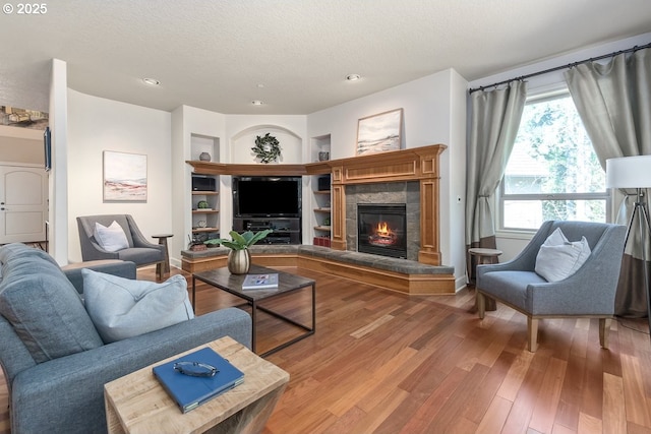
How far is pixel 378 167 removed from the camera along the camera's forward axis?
4172 millimetres

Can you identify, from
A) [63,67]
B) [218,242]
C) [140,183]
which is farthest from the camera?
[140,183]

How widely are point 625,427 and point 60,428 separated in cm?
240

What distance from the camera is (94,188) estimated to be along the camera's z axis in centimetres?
444

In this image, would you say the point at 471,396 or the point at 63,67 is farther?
the point at 63,67

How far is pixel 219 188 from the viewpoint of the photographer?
5344 millimetres

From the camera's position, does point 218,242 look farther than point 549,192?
No

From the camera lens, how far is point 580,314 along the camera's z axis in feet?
7.32

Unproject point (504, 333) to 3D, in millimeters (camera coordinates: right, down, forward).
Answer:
(1485, 973, 2484)

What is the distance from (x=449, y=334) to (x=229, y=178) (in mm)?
4353

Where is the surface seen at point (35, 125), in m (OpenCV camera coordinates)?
(-6.70, -2.11, 6.89)

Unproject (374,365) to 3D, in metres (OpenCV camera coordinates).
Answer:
(0.33, 1.00, 2.02)

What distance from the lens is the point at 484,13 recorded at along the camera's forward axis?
2.51m

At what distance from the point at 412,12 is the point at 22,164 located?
944 cm

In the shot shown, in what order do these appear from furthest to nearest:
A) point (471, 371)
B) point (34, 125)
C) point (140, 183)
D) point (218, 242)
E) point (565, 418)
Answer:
point (34, 125)
point (140, 183)
point (218, 242)
point (471, 371)
point (565, 418)

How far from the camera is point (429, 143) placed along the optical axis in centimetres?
370

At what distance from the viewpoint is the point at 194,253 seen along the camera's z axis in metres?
4.66

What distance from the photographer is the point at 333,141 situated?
4.90 meters

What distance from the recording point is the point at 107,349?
3.52 ft

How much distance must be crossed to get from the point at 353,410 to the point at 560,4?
334 centimetres

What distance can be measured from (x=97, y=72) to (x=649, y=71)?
18.8ft

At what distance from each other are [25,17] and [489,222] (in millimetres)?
5015
